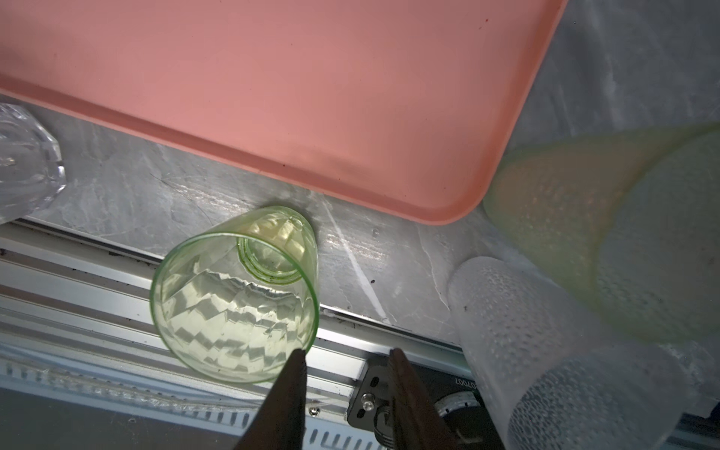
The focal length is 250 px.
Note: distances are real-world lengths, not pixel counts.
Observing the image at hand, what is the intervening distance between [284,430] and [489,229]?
179 millimetres

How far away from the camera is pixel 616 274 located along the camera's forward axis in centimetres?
8.6

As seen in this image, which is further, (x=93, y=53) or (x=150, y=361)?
(x=150, y=361)

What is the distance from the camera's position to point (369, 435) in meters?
0.243

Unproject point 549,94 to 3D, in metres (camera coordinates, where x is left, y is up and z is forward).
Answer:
(-0.130, 0.077, 0.165)

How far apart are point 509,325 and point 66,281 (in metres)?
0.304

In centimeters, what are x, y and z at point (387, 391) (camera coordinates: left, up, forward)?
(-3.3, -14.6, 23.1)

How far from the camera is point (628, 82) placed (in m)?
0.164

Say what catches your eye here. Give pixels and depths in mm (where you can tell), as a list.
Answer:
- clear frosted tumbler [546,351]
- tray [312,98]: 159 mm
- yellow-green frosted tumbler [608,233]: 84 mm
- short green tumbler [233,308]

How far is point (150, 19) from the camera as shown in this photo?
145 mm

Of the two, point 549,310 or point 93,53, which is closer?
point 549,310

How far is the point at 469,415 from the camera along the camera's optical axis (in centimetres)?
20.3

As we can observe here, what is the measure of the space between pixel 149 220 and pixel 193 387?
14.3 centimetres

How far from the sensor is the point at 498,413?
11.4 centimetres

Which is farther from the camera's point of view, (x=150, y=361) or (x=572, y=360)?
(x=150, y=361)

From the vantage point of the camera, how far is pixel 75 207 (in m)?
0.176

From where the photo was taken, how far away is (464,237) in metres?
0.191

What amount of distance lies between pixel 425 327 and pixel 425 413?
158 millimetres
